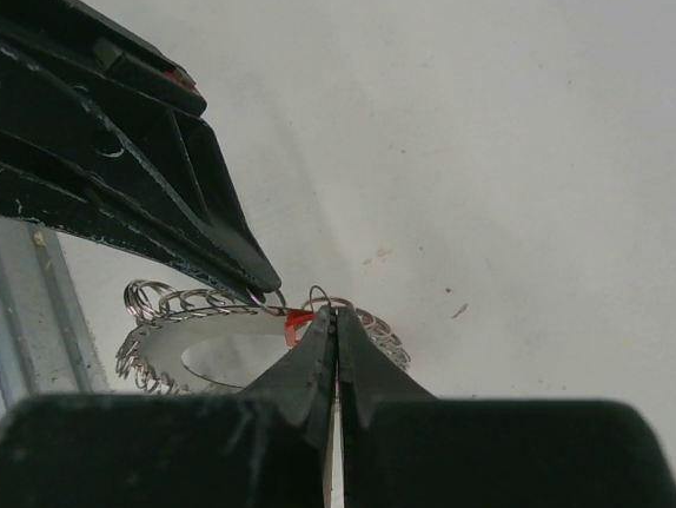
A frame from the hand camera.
* **3D dist the spot at (x=536, y=220) to the spot at (x=37, y=54) (cm):** 31.5
* **the spot at (x=239, y=258) depth from viewpoint (cm):** 17.3
* **farther from camera (the spot at (x=37, y=54) vs the spot at (x=536, y=220)):** spot at (x=536, y=220)
* **distance between the spot at (x=263, y=308) and the spot at (x=358, y=31) (cm):** 28.5
* **further back: the spot at (x=263, y=308) or the spot at (x=358, y=31):** spot at (x=358, y=31)
